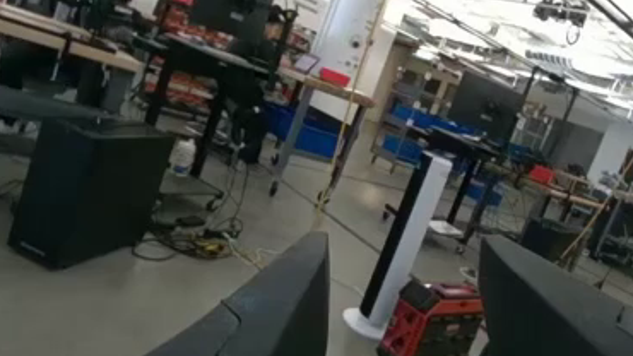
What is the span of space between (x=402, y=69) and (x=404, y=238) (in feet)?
9.986

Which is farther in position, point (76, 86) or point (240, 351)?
point (76, 86)

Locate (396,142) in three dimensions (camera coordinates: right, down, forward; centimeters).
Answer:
(73.3, -32.2, 502.0)

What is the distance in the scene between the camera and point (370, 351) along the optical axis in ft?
7.145

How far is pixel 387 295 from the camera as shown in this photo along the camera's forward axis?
7.549ft

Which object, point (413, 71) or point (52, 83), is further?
point (413, 71)

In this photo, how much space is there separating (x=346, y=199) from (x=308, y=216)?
691 mm

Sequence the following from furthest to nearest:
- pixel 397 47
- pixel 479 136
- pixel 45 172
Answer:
pixel 397 47 > pixel 479 136 > pixel 45 172

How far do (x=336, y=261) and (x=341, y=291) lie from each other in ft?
1.124

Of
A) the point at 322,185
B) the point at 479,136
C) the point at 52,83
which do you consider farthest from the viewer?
the point at 322,185

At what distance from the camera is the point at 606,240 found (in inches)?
173.77

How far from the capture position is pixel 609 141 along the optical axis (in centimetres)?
453.8

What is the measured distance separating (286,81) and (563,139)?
103.21 inches

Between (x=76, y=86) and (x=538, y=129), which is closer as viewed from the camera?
(x=76, y=86)

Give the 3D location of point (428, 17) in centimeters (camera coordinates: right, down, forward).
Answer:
(101.7, -144.6, 490.5)

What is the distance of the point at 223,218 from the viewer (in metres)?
2.941

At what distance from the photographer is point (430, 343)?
205.0 centimetres

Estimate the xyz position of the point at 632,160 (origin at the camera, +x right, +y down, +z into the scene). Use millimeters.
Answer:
(2529, -143, 4247)

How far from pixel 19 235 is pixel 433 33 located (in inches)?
152.24

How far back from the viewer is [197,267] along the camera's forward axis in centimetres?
238.0

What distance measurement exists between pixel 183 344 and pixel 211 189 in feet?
10.243

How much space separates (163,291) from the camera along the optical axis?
2.109m

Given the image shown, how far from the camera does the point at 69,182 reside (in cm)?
196.4
